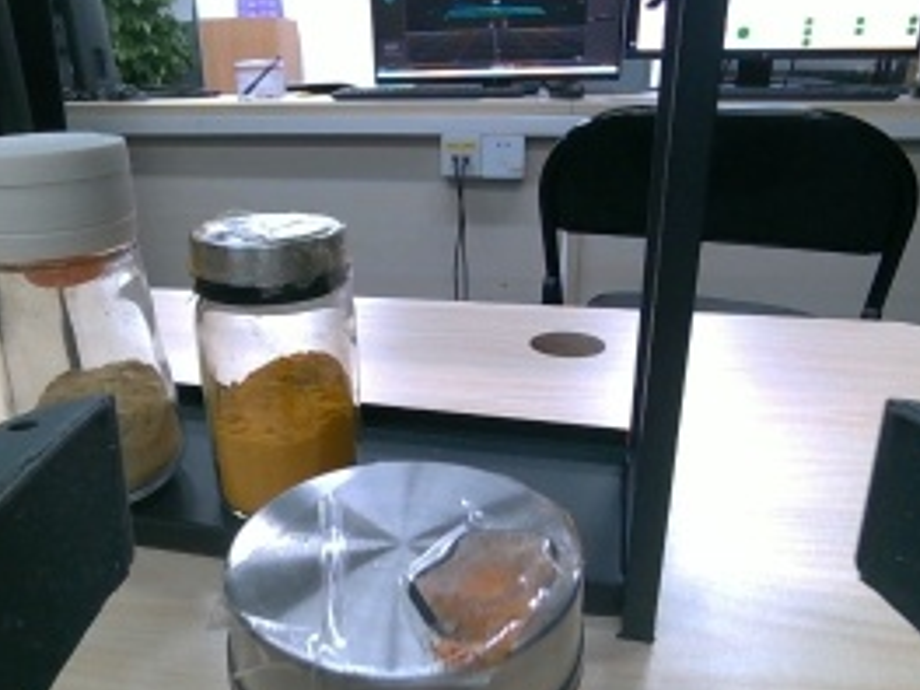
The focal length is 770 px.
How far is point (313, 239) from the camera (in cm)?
29.7
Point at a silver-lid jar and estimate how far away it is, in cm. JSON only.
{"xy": [407, 639], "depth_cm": 11.9}
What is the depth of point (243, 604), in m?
0.13
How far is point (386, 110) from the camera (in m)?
1.65
